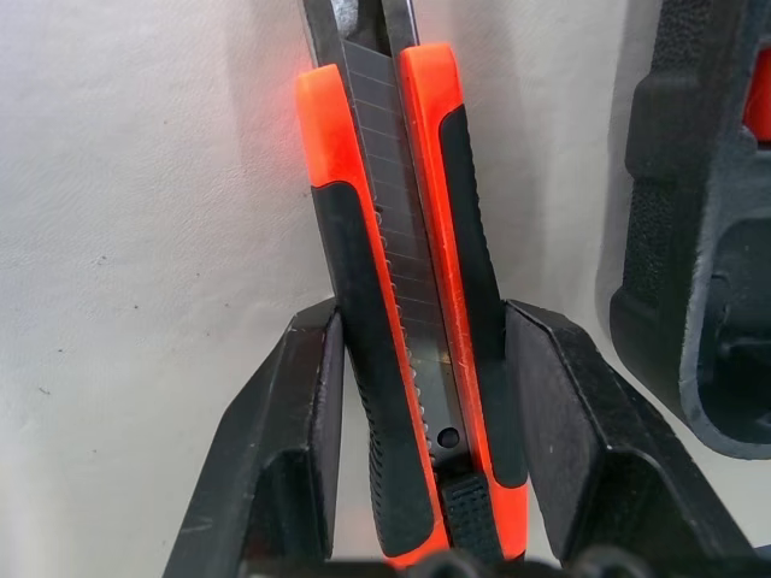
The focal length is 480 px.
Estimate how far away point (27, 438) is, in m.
0.108
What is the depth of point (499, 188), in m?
0.106
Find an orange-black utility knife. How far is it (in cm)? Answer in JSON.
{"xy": [381, 96], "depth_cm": 8.5}
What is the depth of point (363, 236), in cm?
8.7
